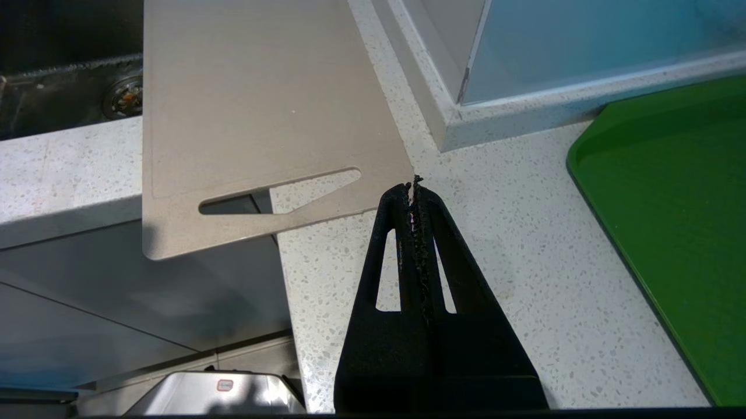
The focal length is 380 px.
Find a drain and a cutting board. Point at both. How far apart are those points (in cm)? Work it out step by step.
Drain: at (123, 98), depth ≈ 72.0 cm
Cutting board: at (268, 114), depth ≈ 39.5 cm
Offset across the image ≈ 39.1 cm
Depth offset = 72.0 - 39.5 = 32.5 cm
Straight-line distance = √(offset across the image² + depth offset²) = √(39.1² + 32.5²) = 50.8 cm
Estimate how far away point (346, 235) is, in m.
0.335
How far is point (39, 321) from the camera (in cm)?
57.6
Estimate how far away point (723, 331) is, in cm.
29.4
